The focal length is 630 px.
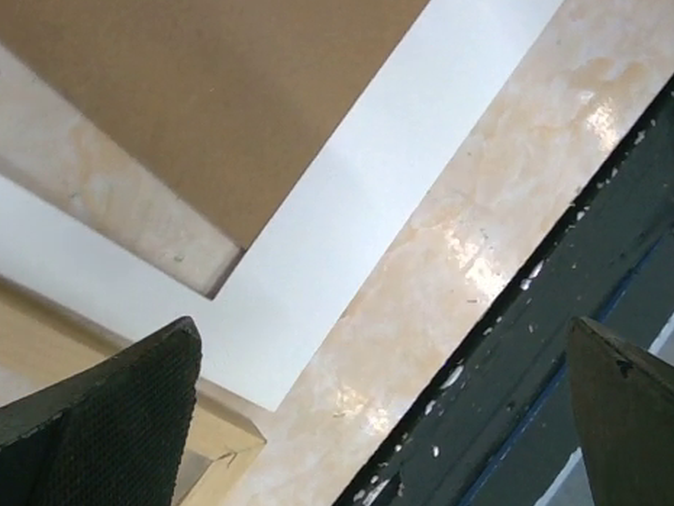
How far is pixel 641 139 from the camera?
0.316 metres

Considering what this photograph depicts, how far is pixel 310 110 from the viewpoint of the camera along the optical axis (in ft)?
0.740

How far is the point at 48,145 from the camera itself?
0.191 m

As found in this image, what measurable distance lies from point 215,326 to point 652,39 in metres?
0.253

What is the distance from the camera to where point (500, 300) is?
0.305m

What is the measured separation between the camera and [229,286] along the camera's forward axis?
230 mm

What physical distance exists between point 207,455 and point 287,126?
0.124m

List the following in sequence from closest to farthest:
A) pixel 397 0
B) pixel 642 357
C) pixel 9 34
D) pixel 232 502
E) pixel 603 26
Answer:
pixel 642 357
pixel 9 34
pixel 397 0
pixel 232 502
pixel 603 26

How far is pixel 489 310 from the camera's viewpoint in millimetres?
305

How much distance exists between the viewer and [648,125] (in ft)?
1.037

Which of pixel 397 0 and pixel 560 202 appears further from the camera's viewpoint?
pixel 560 202

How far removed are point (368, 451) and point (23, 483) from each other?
0.736 feet

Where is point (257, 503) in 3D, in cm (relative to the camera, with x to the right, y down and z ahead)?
(-3.3, 10.5, 26.5)

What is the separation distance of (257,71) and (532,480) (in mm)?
266

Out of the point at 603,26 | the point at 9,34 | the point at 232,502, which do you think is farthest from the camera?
the point at 603,26

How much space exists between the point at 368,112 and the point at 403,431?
0.150m

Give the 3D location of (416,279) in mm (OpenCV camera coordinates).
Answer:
(35, 11, 272)

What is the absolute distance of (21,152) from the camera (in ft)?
0.617

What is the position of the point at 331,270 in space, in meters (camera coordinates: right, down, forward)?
(-0.002, 0.007, 0.249)

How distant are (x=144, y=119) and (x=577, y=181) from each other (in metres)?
0.208

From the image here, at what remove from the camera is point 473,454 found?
1.047ft

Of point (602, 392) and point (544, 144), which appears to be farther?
point (544, 144)

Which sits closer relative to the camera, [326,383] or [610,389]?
[610,389]
